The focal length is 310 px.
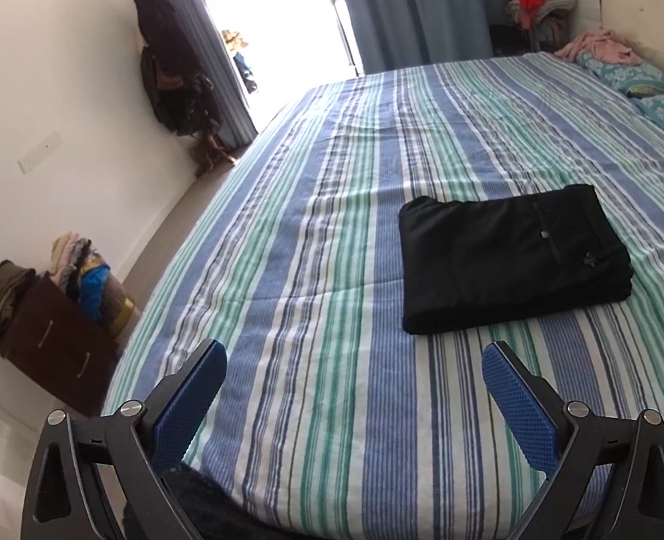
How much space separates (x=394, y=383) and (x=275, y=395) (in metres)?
0.147

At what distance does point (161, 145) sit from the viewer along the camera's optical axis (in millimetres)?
2062

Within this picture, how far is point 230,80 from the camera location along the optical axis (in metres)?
2.247

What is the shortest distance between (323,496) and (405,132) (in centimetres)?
83.2

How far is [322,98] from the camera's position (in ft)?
4.172

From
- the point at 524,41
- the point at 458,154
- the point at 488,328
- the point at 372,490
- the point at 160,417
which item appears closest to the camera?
the point at 160,417

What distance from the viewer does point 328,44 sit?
2424 mm

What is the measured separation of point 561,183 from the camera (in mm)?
468

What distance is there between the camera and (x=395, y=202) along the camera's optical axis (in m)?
0.565

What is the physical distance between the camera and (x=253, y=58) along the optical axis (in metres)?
2.644

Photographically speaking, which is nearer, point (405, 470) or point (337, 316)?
point (405, 470)

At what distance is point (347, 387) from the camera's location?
33.5cm

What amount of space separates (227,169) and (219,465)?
240.5 centimetres

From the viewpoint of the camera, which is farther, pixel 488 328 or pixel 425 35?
pixel 425 35

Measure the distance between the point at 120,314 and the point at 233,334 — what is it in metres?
1.295

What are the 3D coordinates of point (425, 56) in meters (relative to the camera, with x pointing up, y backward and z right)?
(1.616, -1.858, 0.688)

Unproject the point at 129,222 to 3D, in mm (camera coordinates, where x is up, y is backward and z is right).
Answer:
(304, -1790, -1404)

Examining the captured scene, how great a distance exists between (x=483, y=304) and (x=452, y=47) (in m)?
2.246

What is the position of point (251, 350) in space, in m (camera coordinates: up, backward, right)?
(-0.116, -0.424, -0.116)

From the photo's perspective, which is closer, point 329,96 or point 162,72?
point 329,96

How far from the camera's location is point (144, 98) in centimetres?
180.5

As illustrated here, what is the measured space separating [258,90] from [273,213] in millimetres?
2824

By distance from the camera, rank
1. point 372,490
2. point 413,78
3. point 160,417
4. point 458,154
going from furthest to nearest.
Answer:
point 413,78, point 458,154, point 372,490, point 160,417
